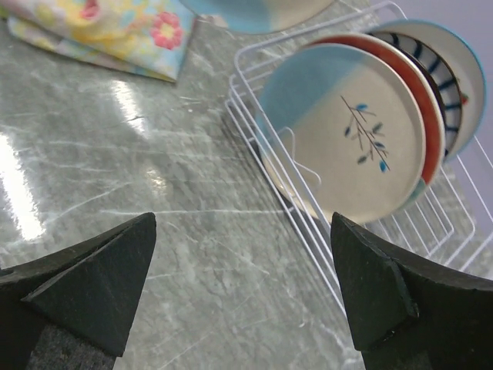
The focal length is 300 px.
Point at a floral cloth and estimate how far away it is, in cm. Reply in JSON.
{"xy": [135, 36], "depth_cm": 36.5}
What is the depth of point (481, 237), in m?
0.576
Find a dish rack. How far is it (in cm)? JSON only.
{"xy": [437, 227], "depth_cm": 53.8}
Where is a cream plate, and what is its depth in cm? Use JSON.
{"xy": [350, 112], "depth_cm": 31.7}
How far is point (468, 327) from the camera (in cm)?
5.4
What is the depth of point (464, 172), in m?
0.573
